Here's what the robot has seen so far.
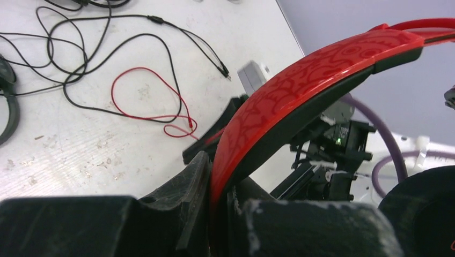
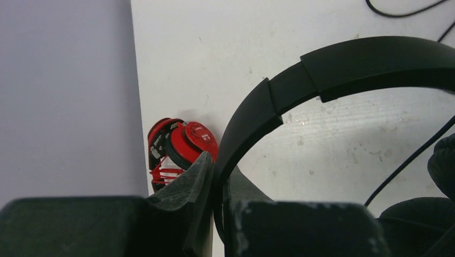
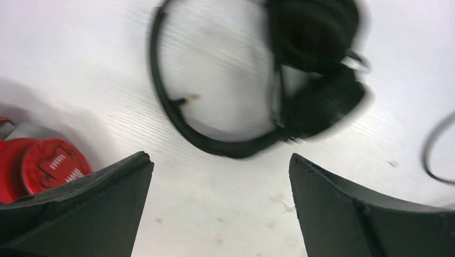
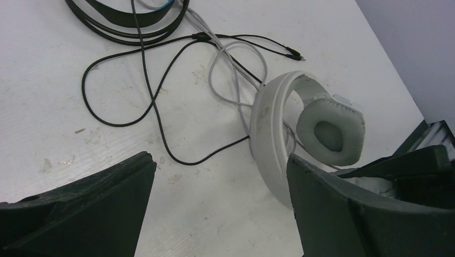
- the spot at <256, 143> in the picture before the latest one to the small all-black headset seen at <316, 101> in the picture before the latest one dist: 75 mm
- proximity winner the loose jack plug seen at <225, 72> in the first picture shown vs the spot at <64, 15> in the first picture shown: The spot at <64, 15> in the first picture shown
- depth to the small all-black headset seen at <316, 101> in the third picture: 169 mm
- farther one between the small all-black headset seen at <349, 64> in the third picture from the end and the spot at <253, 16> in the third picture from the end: The spot at <253, 16> in the third picture from the end
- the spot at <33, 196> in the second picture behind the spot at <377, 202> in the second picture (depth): 80 mm
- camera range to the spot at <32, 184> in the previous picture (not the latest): 160 mm
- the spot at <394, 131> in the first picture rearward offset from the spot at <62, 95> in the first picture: 287 mm
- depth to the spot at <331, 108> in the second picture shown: 330 mm
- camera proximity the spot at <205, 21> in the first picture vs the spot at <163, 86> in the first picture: The spot at <163, 86> in the first picture
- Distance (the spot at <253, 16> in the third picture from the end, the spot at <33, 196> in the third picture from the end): 476 mm
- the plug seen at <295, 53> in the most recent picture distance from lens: 476 mm
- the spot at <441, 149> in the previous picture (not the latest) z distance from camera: 272 mm
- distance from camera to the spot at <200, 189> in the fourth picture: 345 mm
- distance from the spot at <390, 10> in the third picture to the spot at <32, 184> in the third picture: 330 mm
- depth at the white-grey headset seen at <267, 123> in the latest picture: 238 mm
